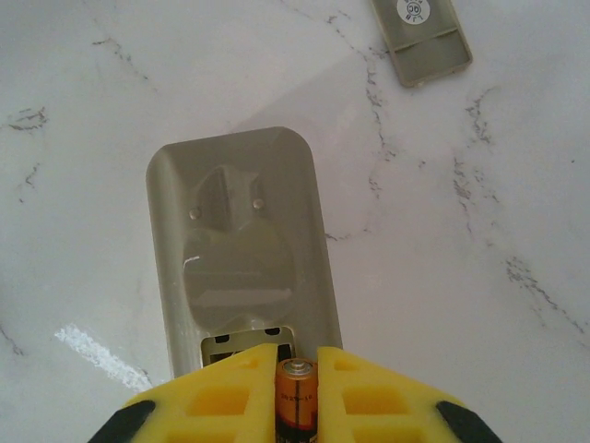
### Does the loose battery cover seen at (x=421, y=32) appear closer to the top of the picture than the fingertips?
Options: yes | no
yes

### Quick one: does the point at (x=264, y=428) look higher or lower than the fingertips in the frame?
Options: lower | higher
lower

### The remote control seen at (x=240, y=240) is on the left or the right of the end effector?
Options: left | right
left

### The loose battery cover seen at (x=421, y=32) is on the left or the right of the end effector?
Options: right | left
right

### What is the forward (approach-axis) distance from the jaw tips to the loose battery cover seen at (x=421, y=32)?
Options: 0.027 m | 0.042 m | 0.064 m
0.064 m

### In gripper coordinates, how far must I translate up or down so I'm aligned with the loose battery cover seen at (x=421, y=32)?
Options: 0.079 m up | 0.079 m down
0.079 m up

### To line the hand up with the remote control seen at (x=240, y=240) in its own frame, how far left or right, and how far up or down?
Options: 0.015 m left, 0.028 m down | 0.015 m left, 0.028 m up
0.015 m left, 0.028 m up

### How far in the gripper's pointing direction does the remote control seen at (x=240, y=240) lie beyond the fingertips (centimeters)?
1.5 cm

